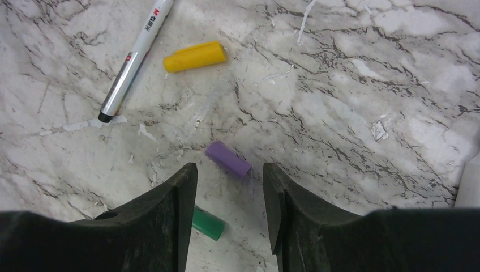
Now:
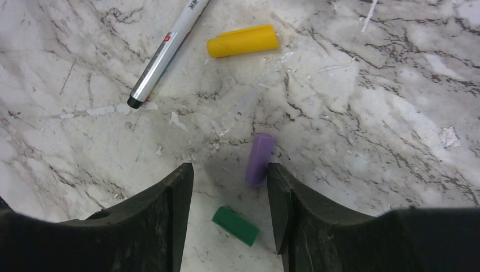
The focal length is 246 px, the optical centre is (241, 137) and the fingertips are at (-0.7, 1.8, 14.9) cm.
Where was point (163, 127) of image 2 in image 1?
[133, 138]
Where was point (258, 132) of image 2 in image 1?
[216, 138]
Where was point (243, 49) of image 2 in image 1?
[195, 63]
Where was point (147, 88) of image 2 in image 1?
[115, 104]
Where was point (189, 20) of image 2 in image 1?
[146, 41]
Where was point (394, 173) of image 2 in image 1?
[336, 166]
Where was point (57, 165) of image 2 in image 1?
[40, 179]
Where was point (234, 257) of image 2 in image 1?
[205, 252]
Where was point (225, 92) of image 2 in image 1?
[184, 102]
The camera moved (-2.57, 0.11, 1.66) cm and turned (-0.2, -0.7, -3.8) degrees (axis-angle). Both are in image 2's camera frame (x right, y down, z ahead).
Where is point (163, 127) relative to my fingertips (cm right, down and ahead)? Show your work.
In image 1: (133, 138)
Lens distortion: small
With the camera's turn undone = (133, 138) rotated by (0.2, 0.7, 3.8) degrees = (137, 130)
Disparity in x = 137 − 163 = -26 px
Pixels from centre = 137 − 241 = -104 px
Depth = (focal length × move right − pixels from centre × move ahead) / disparity = (246 × (-2.57) − (-104) × 1.66) / (-26) = (-632.22 − (-172.64)) / (-26) = -459.58 / (-26) = 17.7 cm
Right of the camera = (x − centre x) × depth / focal length = (163 − 241) × 17.7 / 246 = -5.6 cm
Down from the camera = (y − centre y) × depth / focal length = (127 − 137) × 17.7 / 246 = -0.7 cm
From the fingertips = (right, down, depth) − fingertips = (-5.6, -0.7, 17.7) − (-0.7, 1.8, 14.9) = (-4.9, -2.5, 2.8) cm
Would closing now pinch that exact spot? no
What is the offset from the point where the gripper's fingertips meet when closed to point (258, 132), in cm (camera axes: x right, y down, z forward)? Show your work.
In image 1: (216, 138)
Lens distortion: small
With the camera's turn undone = (216, 138) rotated by (0.2, 0.7, 3.8) degrees = (219, 136)
Disparity in x = 219 − 258 = -39 px
Pixels from centre = 219 − 241 = -22 px
Depth = (focal length × move right − pixels from centre × move ahead) / disparity = (246 × (-2.57) − (-22) × 1.66) / (-39) = (-632.22 − (-36.52)) / (-39) = -595.7 / (-39) = 15.3 cm
Right of the camera = (x − centre x) × depth / focal length = (258 − 241) × 15.3 / 246 = 1.1 cm
Down from the camera = (y − centre y) × depth / focal length = (132 − 137) × 15.3 / 246 = -0.3 cm
From the fingertips = (right, down, depth) − fingertips = (1.1, -0.3, 15.3) − (-0.7, 1.8, 14.9) = (1.8, -2.1, 0.4) cm
Would closing now pinch that exact spot? no
